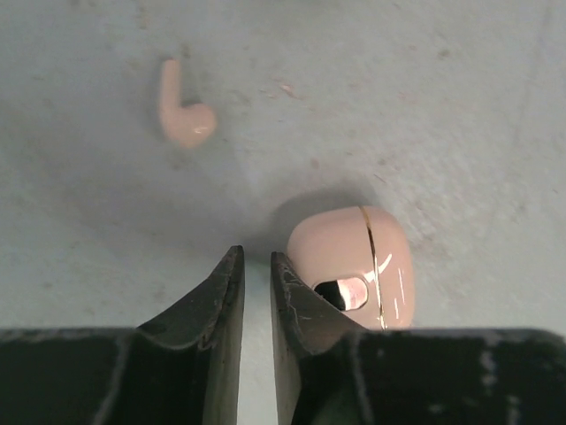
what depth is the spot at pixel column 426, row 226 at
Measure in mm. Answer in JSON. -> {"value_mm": 155}
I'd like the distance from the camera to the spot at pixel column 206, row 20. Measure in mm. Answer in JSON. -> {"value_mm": 133}
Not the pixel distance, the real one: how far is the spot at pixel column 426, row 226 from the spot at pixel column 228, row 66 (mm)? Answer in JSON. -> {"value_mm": 98}
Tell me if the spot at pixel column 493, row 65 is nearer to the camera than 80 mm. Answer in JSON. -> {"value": false}
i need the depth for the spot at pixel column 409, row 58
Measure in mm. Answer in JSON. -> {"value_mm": 141}
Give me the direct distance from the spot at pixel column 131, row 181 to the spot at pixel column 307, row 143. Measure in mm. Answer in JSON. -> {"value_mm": 69}
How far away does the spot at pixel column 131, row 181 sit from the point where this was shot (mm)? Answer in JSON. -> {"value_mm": 144}
